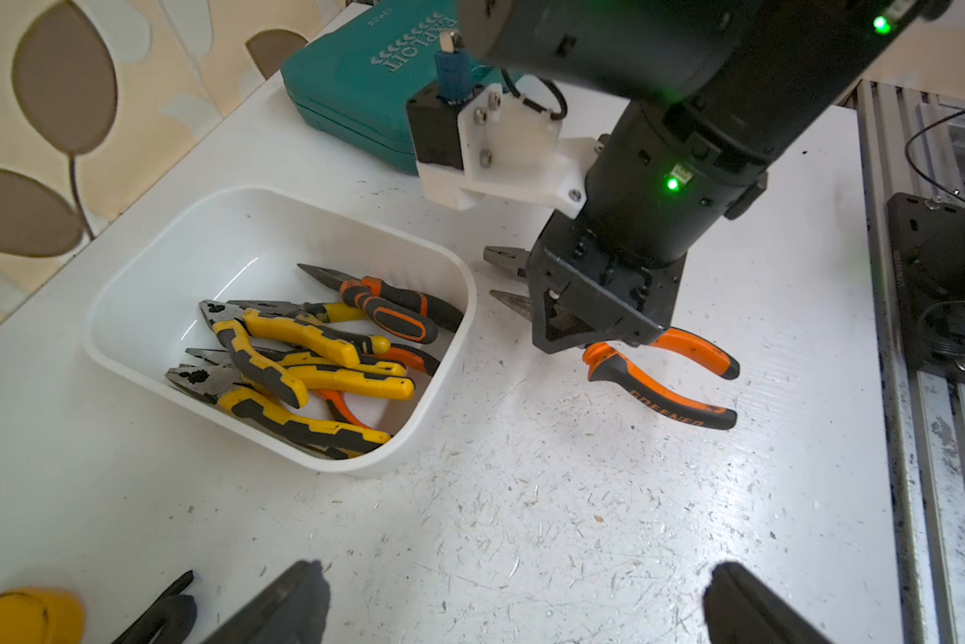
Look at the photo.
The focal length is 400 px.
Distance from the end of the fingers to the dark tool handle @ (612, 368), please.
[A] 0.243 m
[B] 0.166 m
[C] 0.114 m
B
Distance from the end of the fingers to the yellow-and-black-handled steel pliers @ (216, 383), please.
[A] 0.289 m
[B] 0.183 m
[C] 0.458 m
A
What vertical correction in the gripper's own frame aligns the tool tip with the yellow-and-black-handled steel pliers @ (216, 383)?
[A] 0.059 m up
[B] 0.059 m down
B
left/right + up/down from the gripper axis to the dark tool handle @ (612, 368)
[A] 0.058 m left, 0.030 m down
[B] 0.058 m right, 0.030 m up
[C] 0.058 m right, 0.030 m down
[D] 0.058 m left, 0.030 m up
C
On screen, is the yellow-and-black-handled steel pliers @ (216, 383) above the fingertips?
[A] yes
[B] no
A
